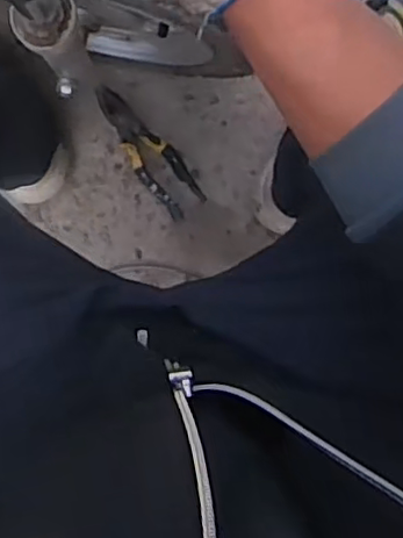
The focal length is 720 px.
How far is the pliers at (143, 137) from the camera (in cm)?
92.8
